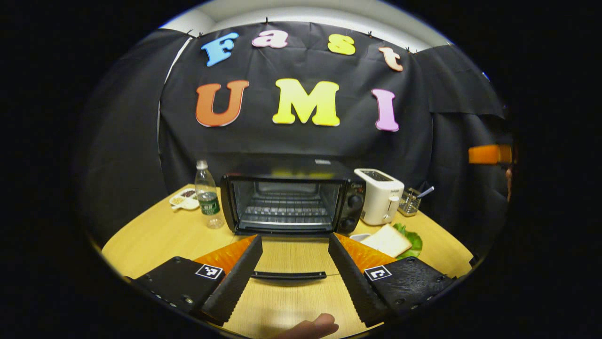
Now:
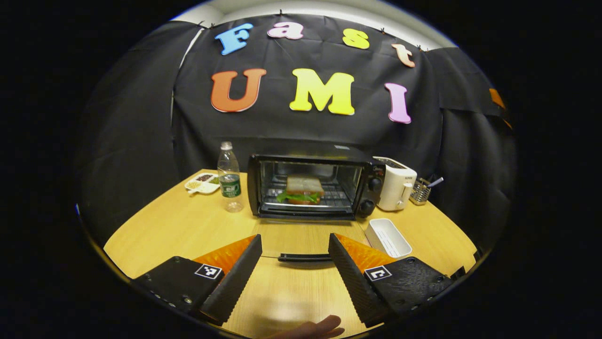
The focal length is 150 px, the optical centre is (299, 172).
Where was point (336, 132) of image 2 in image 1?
[321, 144]
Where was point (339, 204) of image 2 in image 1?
[320, 221]
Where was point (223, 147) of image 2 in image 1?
[198, 166]
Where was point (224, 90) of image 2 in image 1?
[208, 104]
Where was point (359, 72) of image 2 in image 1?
[344, 79]
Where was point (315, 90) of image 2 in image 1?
[298, 101]
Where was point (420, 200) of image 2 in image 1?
[409, 212]
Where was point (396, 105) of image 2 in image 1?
[384, 112]
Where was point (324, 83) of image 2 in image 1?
[308, 93]
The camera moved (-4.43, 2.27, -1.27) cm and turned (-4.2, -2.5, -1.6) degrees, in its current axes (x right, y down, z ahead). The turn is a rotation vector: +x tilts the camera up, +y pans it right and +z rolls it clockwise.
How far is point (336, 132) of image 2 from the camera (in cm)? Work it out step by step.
In image 1: (321, 144)
Lens distortion: too large to triangulate
Estimated depth ≈ 71.1 cm
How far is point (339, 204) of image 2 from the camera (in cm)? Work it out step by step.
In image 1: (320, 221)
Lens distortion: too large to triangulate
Estimated depth ≈ 38.5 cm
